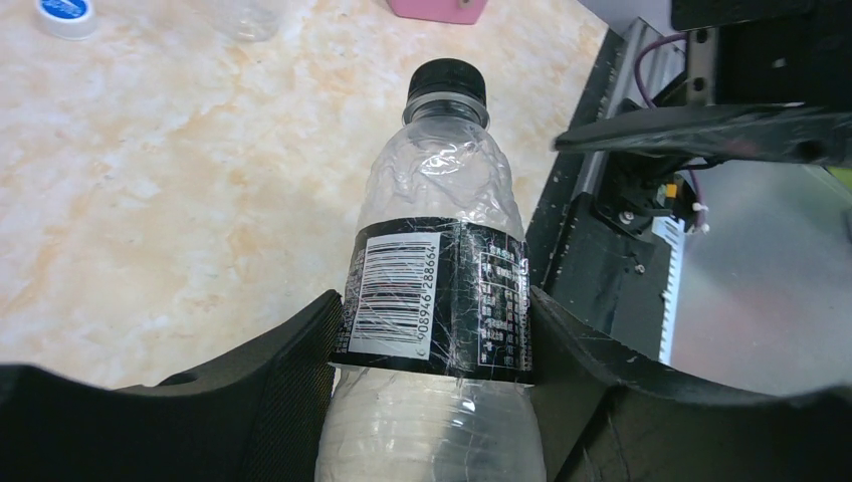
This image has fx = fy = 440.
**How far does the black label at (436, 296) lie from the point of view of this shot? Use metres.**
Looks like 0.109 metres.

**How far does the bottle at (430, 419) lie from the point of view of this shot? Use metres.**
Looks like 0.098 metres.

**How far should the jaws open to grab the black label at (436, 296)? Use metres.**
That'd be about 0.050 metres.

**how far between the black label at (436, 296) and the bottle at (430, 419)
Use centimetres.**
Estimated: 2.9 centimetres.

